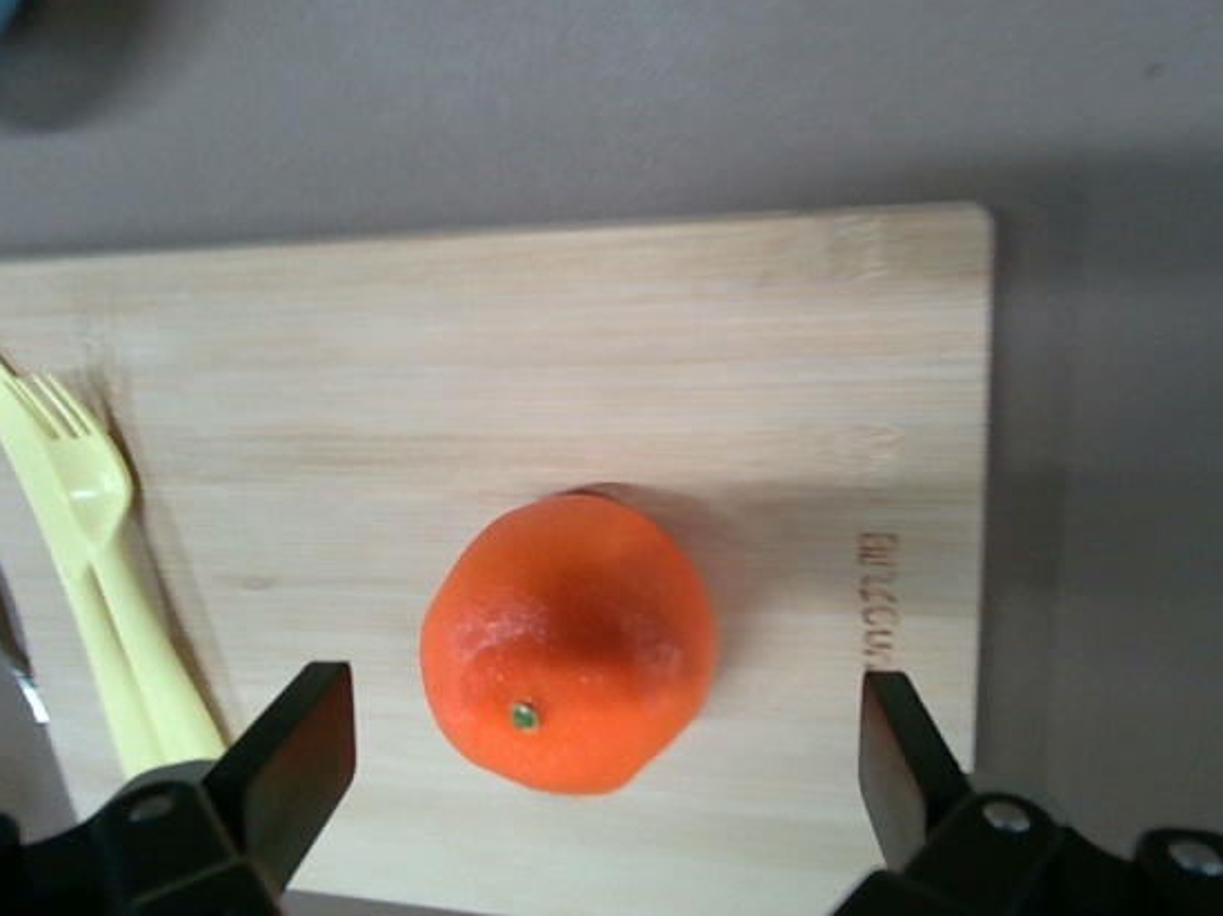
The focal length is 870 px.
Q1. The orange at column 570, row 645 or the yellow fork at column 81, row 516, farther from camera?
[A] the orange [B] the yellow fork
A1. [B] the yellow fork

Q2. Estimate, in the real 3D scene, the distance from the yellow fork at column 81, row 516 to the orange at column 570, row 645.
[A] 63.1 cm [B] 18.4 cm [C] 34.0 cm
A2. [B] 18.4 cm

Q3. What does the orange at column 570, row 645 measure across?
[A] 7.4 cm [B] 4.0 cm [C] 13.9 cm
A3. [A] 7.4 cm

